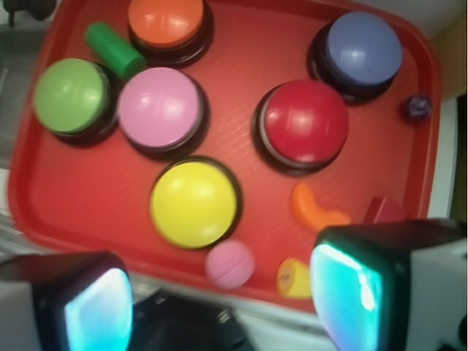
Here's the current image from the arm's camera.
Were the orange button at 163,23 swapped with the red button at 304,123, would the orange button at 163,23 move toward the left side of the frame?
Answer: no
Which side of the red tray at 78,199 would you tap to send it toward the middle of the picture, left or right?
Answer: left
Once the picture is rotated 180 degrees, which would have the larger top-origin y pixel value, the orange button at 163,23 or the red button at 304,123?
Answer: the orange button
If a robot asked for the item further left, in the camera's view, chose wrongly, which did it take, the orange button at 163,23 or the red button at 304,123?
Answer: the red button
